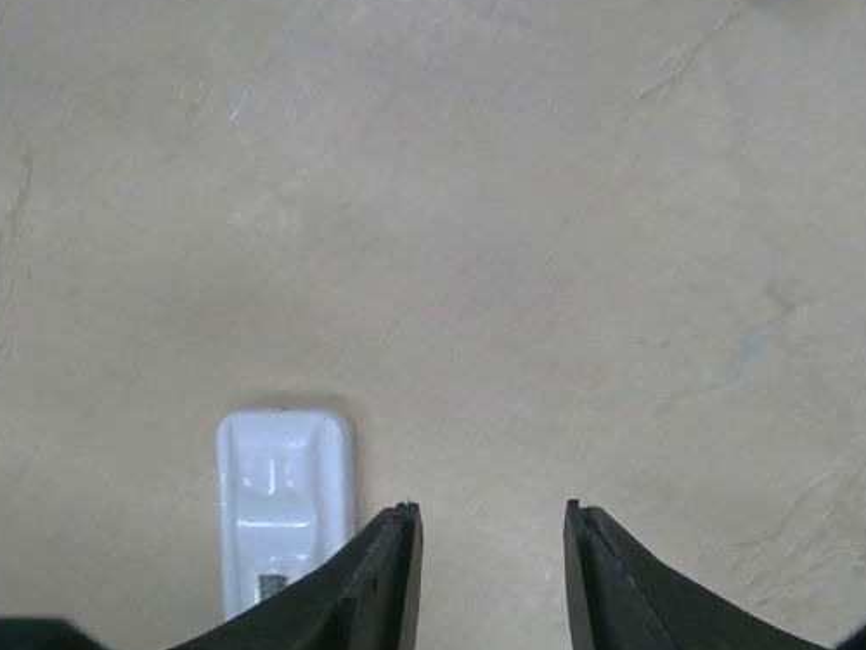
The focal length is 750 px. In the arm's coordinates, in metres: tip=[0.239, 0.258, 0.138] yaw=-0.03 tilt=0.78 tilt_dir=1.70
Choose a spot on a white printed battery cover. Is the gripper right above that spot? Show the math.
White printed battery cover: at (283, 449)
Spot straight below the gripper: (550, 430)
Error right in the image ≈ -0.092 m
Error up in the image ≈ -0.006 m
Image right, in the arm's axes = (cos(yaw), sin(yaw)) = (cos(-0.03), sin(-0.03)) = (1.000, -0.030)
Image up, in the arm's axes = (-sin(yaw), cos(yaw)) = (0.030, 1.000)
Move = error right × image right + error up × image up = -0.092 × (1.000, -0.030) + (-0.006) × (0.030, 1.000) = (-0.092, -0.003) m
Goal = tip + move = (0.239, 0.258) + (-0.092, -0.003) = (0.147, 0.255) m
Length of the move = √((-0.092)² + (-0.003)²) = 0.092 m
Lined up (within 0.02 m)? 0.092 ≥ 0.02, so no
